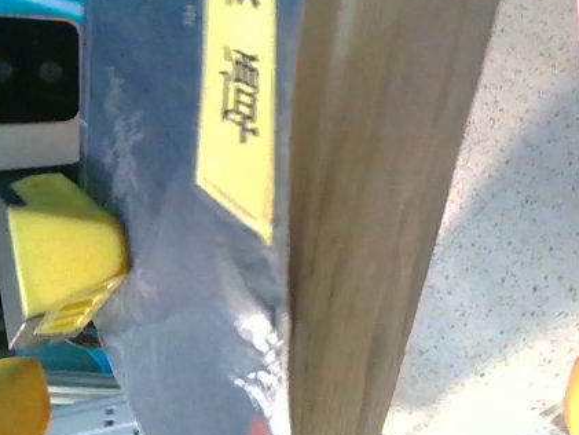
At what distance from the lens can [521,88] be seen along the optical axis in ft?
1.290

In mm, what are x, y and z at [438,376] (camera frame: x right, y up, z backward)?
(116, -123, -425)

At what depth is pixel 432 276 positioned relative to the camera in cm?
45.1

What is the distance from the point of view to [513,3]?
414mm

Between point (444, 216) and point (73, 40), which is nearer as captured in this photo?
point (73, 40)

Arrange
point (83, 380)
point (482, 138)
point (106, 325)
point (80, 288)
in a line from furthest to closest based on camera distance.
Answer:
1. point (83, 380)
2. point (482, 138)
3. point (106, 325)
4. point (80, 288)

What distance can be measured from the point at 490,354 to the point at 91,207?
1.022ft

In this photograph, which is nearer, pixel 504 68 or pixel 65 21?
pixel 65 21

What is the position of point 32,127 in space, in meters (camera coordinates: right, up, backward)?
(-0.101, 0.035, -0.209)

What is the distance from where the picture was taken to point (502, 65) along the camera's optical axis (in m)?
0.415

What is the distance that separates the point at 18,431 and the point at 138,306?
65mm

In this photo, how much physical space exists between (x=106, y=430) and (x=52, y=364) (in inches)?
13.32

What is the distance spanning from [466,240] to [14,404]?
14.98 inches

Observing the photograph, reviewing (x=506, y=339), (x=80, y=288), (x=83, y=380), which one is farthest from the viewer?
(x=83, y=380)

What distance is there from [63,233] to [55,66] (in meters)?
0.088

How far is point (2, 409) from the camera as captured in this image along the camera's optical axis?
0.084 metres

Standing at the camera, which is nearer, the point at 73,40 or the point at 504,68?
the point at 73,40

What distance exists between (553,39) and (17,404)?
1.313ft

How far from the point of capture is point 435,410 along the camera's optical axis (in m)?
0.422

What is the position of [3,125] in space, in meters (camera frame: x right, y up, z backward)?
(-0.109, 0.035, -0.204)

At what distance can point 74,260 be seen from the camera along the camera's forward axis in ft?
0.504

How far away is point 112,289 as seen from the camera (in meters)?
0.164

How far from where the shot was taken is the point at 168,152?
115 millimetres
